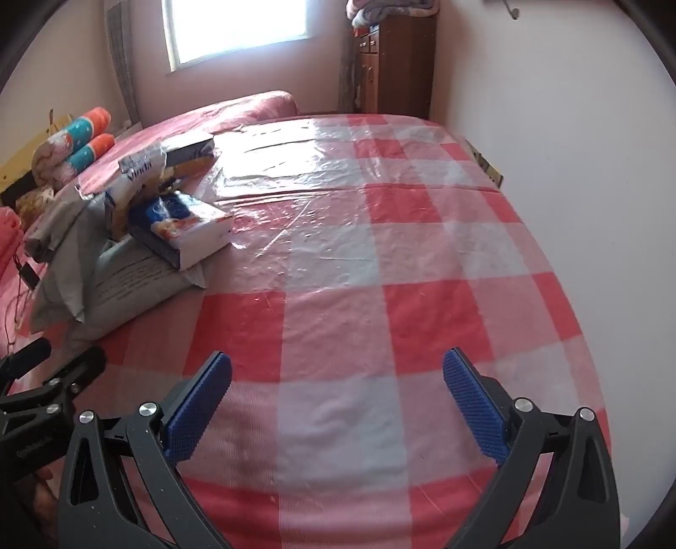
Input: I want to know how far the spot at pixel (328, 61) is from the camera.
Output: 1741 mm
Input: Tell me the distance between the camera and the spot at pixel (148, 188).
Output: 158 mm
Input: How far back from the lens is the spot at pixel (377, 362)?
Output: 121 mm
Input: How far away does the spot at pixel (123, 290) sit from the point where this was shot?
Output: 129 mm
Input: I need to know which of the spot at pixel (413, 145) and the spot at pixel (189, 437) is farther from the camera.
Output: the spot at pixel (413, 145)
Input: distance the spot at pixel (189, 437) and the spot at pixel (413, 145)
Output: 327 mm
